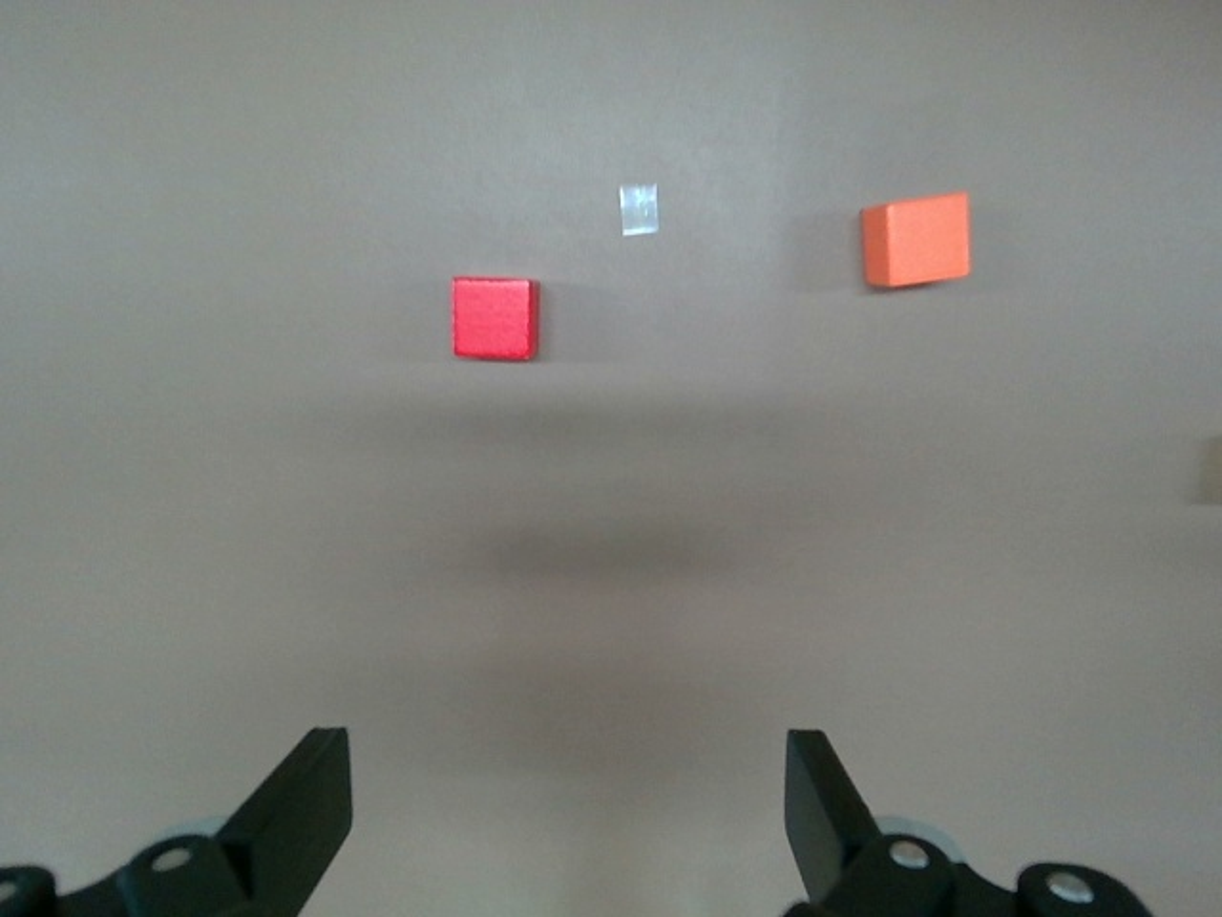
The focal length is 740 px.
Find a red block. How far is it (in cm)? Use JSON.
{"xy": [493, 306], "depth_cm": 45.0}
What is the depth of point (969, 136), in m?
0.472
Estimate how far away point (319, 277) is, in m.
0.497
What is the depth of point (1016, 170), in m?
0.478
